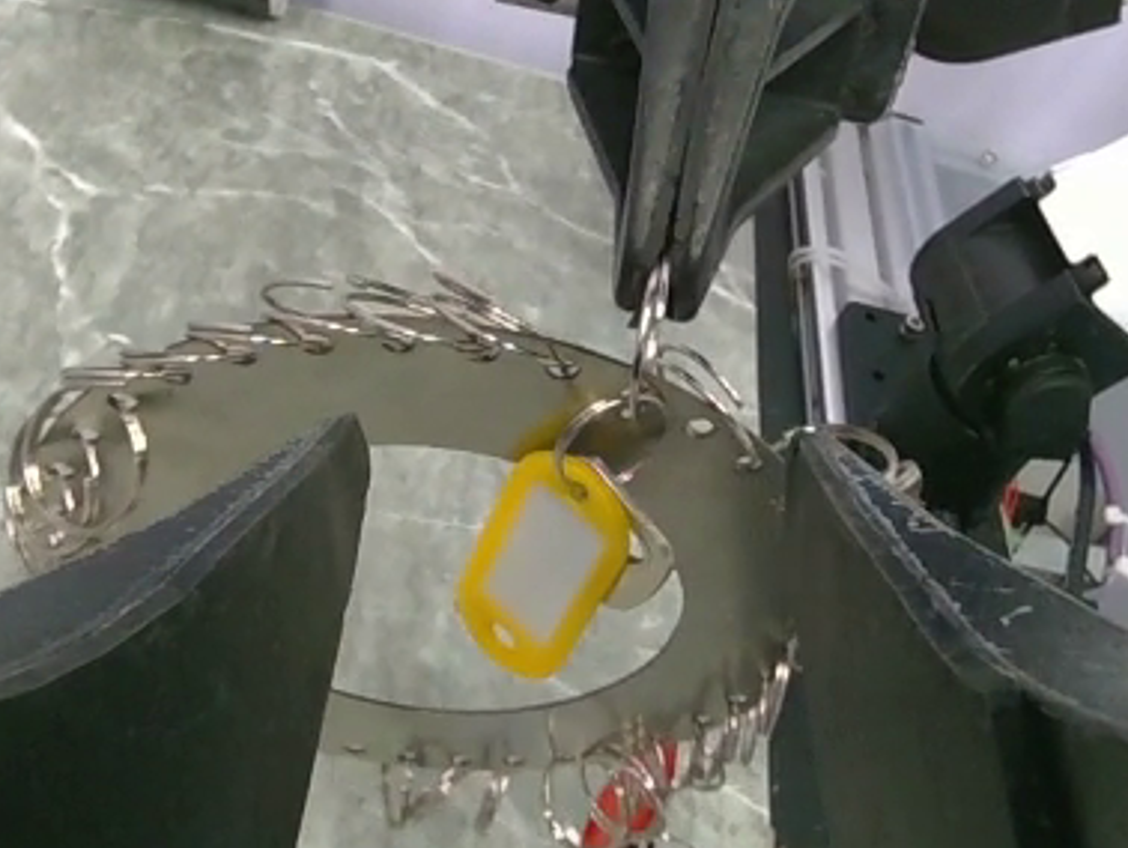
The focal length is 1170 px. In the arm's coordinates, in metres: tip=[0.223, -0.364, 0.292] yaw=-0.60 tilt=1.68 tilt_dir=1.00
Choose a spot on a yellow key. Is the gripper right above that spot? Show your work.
Yellow key: at (544, 568)
Spot straight below the gripper: (495, 653)
Offset right in the picture ≈ 0.004 m
Offset up in the picture ≈ 0.006 m
Picture right, in the arm's axes = (cos(yaw), sin(yaw)) = (cos(-0.60), sin(-0.60)) = (0.825, -0.565)
Picture up, in the arm's axes = (-sin(yaw), cos(yaw)) = (0.565, 0.825)
Move = offset right × picture right + offset up × picture up = 0.004 × (0.825, -0.565) + 0.006 × (0.565, 0.825) = (0.007, 0.003) m
Target = tip + move = (0.223, -0.364) + (0.007, 0.003) = (0.230, -0.361) m
Length of the move = √(0.007² + 0.003²) = 0.008 m
Lined up (within 0.02 m)? 0.008 < 0.02, so yes
